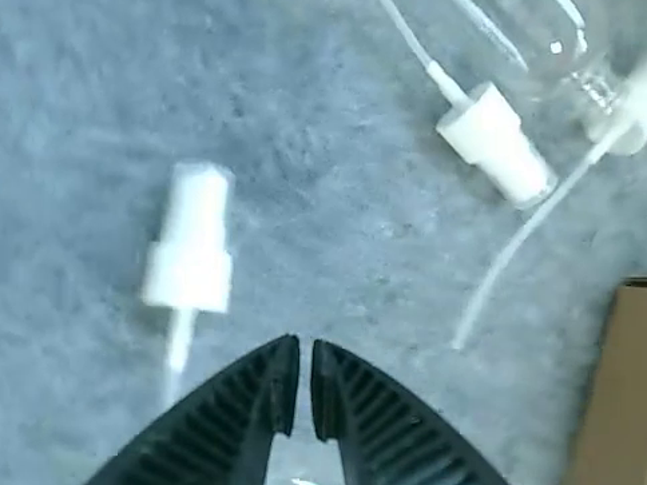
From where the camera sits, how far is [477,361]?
0.207 m

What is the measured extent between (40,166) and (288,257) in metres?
0.076

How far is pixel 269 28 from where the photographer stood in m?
0.197

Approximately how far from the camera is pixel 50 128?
17.7cm

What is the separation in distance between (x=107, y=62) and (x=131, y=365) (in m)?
0.090

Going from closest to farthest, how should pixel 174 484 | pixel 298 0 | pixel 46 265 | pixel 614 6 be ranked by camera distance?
pixel 174 484, pixel 46 265, pixel 298 0, pixel 614 6

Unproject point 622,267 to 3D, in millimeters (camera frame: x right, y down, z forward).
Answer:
(114, 10, 226)

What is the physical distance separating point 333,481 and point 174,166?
110 mm

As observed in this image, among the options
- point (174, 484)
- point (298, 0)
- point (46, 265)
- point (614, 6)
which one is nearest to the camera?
point (174, 484)

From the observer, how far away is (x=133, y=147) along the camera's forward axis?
18.2 centimetres

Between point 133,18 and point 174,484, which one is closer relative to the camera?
point 174,484

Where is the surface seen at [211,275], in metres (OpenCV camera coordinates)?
(-0.031, 0.009, 0.167)

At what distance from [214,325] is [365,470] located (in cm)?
10.1

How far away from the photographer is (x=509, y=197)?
208 millimetres

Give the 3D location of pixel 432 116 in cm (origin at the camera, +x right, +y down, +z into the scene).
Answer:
(3.8, -4.4, 21.0)

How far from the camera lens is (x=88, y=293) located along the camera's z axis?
17.6 centimetres

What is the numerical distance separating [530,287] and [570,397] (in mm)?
43

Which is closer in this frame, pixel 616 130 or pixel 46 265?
pixel 46 265

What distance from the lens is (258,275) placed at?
0.189m

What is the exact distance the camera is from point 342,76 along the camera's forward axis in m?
0.202

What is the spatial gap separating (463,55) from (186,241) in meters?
0.120

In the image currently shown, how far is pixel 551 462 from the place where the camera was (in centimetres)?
21.2

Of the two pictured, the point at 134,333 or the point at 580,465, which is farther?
the point at 580,465
